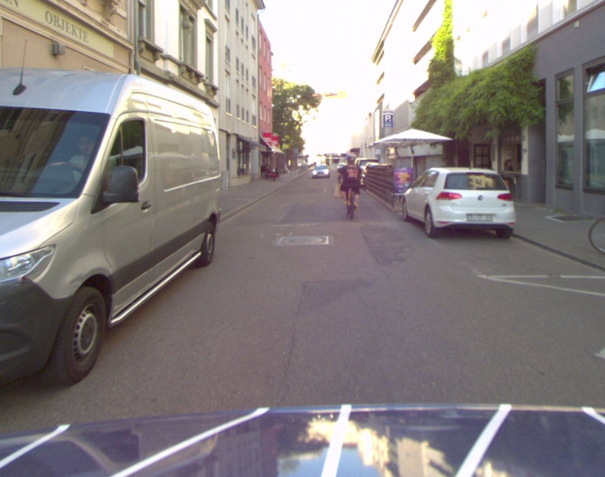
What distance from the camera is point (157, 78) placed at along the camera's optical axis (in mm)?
14626

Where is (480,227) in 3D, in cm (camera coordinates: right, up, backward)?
(345, 21, -881)

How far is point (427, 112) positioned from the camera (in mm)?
21191

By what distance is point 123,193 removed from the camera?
3961 mm

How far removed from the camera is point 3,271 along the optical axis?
10.2 ft

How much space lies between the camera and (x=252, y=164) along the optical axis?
122 feet

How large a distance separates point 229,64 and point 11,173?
22.6 metres

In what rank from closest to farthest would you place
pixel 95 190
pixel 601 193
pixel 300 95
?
pixel 95 190 < pixel 601 193 < pixel 300 95

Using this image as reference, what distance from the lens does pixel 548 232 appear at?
10.3 meters

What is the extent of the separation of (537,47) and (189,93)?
487 inches

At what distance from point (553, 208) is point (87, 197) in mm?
12522

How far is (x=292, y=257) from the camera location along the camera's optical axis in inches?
347

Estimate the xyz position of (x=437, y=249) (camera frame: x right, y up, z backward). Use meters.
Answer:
(2.67, -0.21, -9.05)

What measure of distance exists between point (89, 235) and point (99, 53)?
928cm

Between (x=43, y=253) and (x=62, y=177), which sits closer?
(x=43, y=253)

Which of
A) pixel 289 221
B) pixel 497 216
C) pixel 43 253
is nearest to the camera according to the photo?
pixel 43 253

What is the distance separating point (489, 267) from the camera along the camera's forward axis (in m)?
7.46

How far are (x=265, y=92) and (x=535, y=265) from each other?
3594 cm

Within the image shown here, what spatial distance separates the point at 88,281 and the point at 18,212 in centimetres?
70

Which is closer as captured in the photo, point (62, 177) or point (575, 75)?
point (62, 177)

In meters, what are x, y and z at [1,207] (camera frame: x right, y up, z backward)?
(-2.15, 0.24, -3.64)

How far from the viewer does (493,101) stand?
1399 cm

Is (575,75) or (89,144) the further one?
(575,75)
